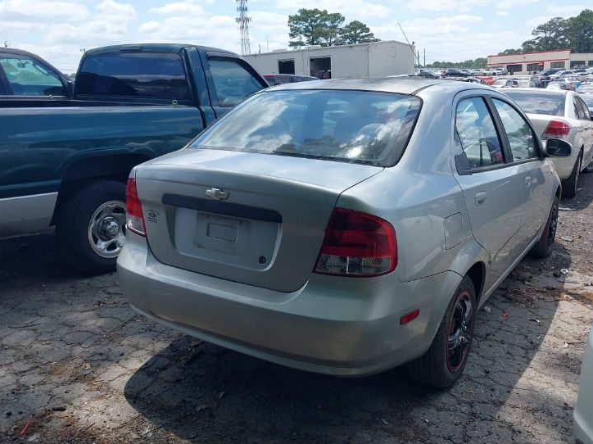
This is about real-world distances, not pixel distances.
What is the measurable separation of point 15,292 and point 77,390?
1830 millimetres

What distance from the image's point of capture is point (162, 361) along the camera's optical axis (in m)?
3.44

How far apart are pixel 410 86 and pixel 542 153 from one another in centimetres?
195

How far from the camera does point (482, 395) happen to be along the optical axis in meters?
3.10

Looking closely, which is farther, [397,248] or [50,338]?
[50,338]

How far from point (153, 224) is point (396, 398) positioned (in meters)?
1.66

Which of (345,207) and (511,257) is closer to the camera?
(345,207)

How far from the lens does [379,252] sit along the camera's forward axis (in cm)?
240

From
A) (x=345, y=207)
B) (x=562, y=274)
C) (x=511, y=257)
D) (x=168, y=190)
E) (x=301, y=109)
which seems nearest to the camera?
(x=345, y=207)

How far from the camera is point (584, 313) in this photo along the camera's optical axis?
14.0 feet

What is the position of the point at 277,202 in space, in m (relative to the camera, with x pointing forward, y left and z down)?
(2.48, 0.09, -0.09)

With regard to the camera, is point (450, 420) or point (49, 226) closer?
point (450, 420)

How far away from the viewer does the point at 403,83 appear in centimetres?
347

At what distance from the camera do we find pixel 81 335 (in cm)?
379

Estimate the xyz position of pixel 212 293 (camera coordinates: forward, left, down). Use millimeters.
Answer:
(2671, 409, 349)

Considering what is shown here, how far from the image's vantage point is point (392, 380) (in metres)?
3.24

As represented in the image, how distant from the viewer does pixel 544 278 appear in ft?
16.6

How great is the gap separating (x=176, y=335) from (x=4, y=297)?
1682 mm

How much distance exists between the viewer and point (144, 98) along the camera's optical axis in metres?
5.81

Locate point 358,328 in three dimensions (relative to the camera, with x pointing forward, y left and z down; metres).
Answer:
(2.37, -0.27, 0.46)

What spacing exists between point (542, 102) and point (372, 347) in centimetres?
772

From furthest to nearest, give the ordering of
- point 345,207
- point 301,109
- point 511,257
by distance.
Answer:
point 511,257 → point 301,109 → point 345,207

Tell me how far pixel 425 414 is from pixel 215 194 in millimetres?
1612
